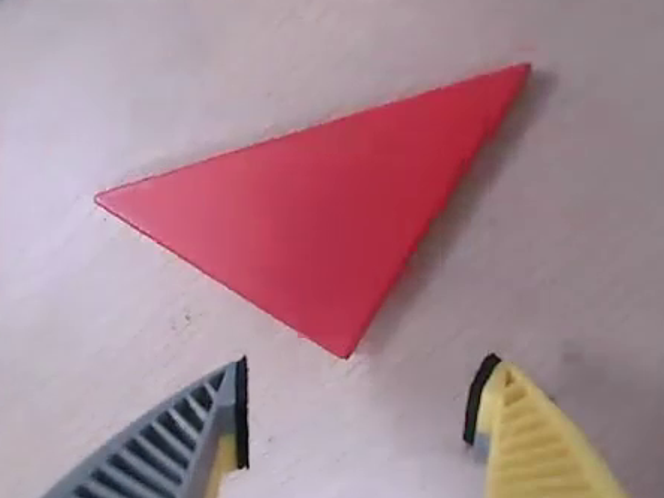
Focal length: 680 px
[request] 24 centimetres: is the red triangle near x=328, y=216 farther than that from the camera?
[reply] No.
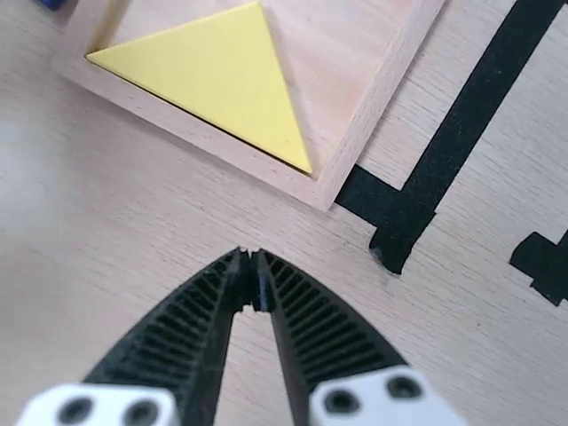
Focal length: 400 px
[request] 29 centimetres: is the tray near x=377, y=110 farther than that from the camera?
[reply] No.
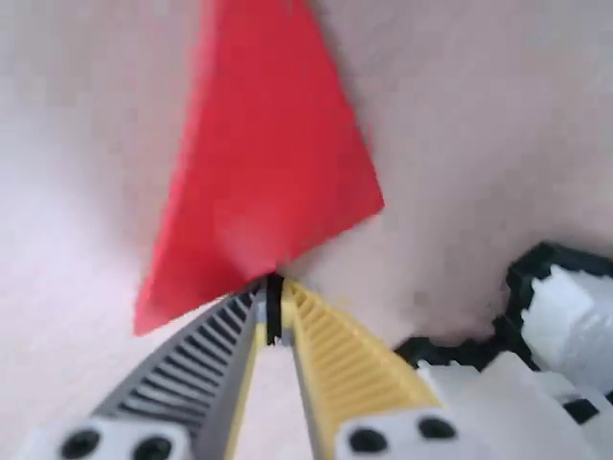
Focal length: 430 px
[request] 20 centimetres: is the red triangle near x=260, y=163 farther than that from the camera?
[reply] No.
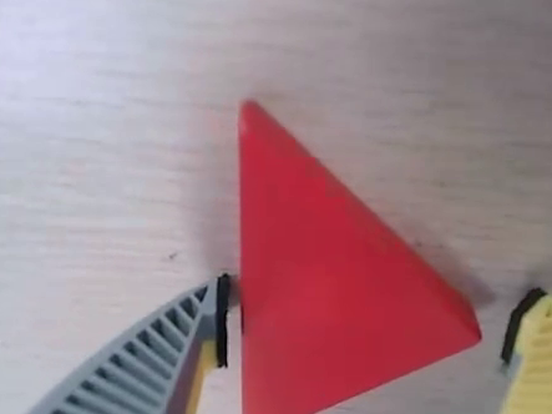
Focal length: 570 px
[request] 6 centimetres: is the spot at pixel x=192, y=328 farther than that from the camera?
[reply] Yes.
